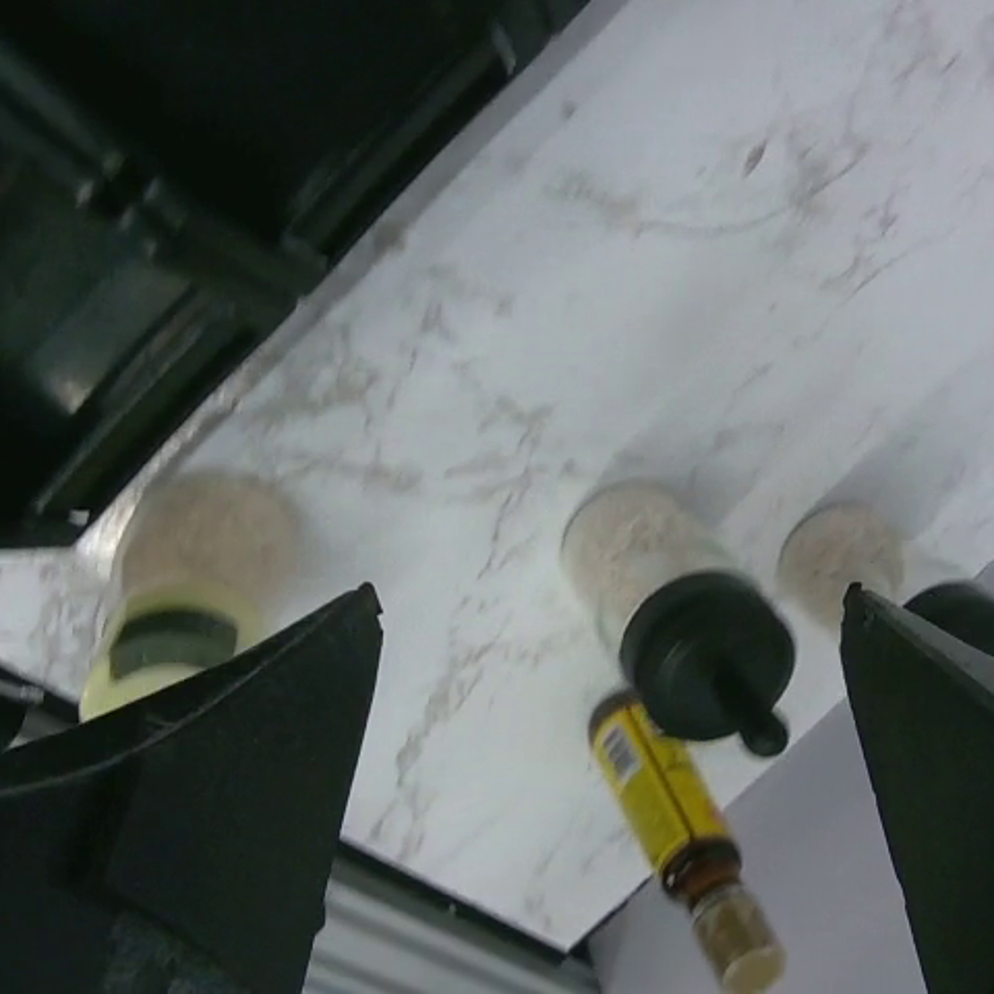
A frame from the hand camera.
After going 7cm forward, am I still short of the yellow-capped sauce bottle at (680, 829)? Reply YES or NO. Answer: NO
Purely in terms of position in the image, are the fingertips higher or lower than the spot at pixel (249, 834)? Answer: higher
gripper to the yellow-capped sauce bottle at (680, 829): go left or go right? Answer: right
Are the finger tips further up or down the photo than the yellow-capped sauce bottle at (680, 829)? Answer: up
